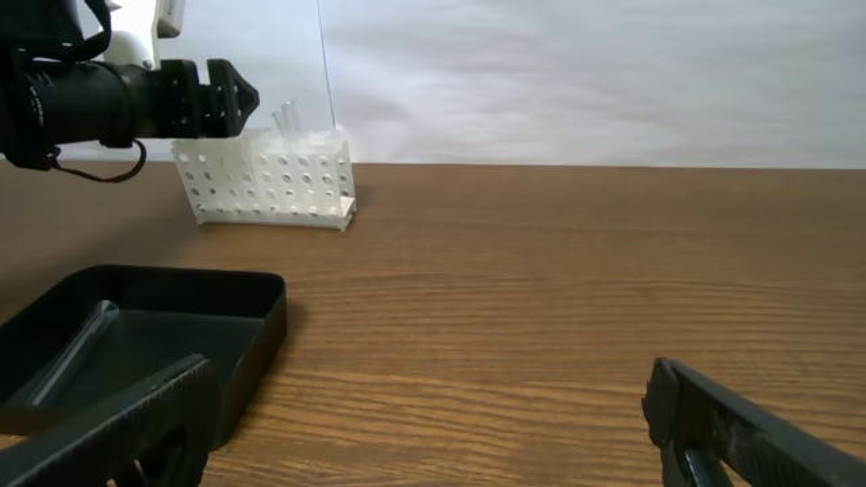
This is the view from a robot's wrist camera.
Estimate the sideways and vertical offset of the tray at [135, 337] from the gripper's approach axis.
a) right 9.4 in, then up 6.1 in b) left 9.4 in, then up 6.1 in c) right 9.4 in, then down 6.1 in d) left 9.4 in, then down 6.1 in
d
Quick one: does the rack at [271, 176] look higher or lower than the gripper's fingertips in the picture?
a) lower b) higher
b
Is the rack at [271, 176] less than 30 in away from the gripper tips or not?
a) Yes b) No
a
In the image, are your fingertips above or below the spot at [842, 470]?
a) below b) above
b
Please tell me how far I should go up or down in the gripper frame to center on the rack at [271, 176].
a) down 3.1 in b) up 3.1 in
a
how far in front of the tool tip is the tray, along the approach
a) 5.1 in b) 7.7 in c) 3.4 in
b
